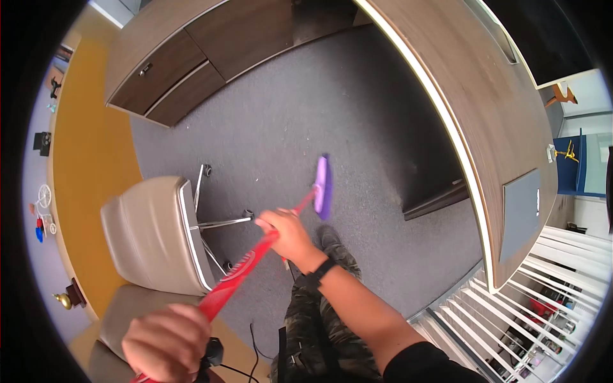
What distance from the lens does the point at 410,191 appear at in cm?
111.6

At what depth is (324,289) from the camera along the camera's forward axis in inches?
13.01

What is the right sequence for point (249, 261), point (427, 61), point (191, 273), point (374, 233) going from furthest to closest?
1. point (374, 233)
2. point (191, 273)
3. point (427, 61)
4. point (249, 261)

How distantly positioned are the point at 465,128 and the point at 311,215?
84.4 cm

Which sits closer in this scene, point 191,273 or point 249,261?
point 249,261

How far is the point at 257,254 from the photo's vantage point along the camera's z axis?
28.6 cm

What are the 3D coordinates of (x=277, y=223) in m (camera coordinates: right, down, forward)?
(-0.087, 0.063, 0.364)

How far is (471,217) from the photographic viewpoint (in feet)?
4.055

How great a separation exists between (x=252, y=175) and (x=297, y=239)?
2.485 ft

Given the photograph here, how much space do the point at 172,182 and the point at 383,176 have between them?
1.043m

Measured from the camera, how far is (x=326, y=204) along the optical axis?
1066mm

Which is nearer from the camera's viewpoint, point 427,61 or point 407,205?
point 427,61

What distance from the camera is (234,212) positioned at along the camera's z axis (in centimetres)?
100.3

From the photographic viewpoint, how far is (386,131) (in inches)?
44.43

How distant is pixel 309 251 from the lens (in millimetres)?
356

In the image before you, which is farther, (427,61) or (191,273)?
(191,273)

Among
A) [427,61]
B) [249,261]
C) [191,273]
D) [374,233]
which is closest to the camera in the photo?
[249,261]

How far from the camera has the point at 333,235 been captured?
993 mm

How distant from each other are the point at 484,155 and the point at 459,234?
3.789 ft

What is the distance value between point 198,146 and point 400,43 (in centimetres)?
113.3

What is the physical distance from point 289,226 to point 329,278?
122 millimetres

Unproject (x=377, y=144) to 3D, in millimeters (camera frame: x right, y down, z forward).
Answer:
(322, -268, 1110)

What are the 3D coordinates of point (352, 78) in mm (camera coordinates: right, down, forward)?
(179, -670, 1043)
